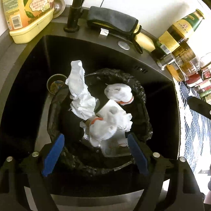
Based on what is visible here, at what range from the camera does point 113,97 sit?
10.37 inches

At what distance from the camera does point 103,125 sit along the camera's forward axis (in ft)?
0.689

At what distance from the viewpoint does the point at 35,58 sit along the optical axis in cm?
16.0

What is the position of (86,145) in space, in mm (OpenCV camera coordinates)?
(-46, 103, 239)

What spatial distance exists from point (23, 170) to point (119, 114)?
0.247 meters

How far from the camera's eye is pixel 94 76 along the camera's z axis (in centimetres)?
24.5

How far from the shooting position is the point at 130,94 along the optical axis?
0.263m

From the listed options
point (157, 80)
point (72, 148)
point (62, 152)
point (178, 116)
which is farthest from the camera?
point (157, 80)

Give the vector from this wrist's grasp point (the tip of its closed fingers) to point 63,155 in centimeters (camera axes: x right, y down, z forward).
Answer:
(-6.0, 4.9, 2.0)

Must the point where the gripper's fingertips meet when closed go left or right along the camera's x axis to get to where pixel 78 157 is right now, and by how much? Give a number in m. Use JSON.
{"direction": "left", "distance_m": 0.038}

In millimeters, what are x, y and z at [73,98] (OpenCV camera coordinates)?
(-66, -13, 197)

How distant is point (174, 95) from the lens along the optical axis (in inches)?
10.38

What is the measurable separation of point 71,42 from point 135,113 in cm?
25.6

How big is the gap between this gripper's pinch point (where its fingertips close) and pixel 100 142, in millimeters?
133

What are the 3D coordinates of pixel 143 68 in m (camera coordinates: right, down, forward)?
(0.108, -0.103, 0.257)

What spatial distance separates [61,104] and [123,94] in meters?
0.148

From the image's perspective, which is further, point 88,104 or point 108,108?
point 108,108

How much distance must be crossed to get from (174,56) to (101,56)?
0.738ft

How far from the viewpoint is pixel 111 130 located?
0.681ft

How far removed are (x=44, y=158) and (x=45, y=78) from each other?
27.4 centimetres

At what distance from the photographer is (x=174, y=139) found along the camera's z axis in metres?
0.229

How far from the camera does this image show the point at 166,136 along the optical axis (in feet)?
0.849

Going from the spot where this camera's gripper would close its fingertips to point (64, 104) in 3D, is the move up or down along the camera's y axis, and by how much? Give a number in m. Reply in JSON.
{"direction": "up", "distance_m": 0.041}

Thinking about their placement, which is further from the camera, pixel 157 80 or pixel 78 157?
pixel 157 80

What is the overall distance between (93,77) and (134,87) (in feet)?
0.371

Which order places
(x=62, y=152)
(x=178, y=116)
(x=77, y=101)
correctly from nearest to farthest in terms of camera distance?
1. (x=62, y=152)
2. (x=77, y=101)
3. (x=178, y=116)

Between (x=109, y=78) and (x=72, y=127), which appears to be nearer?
(x=72, y=127)
